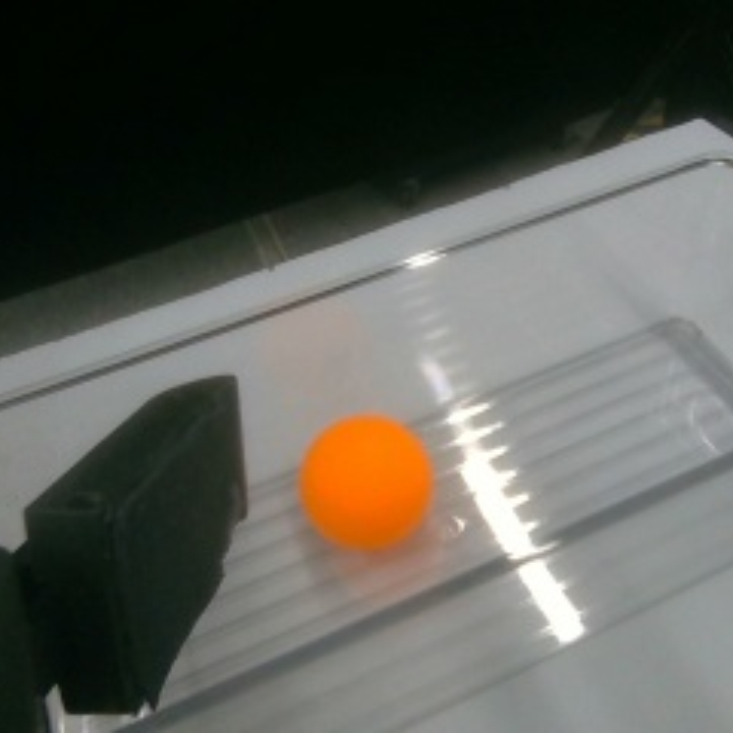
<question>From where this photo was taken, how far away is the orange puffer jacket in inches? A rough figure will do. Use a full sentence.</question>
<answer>I don't see any orange puffer jacket in this image.</answer>
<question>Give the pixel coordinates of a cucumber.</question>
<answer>I don't see a cucumber.</answer>
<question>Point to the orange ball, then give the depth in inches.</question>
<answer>(368,484), 7in</answer>
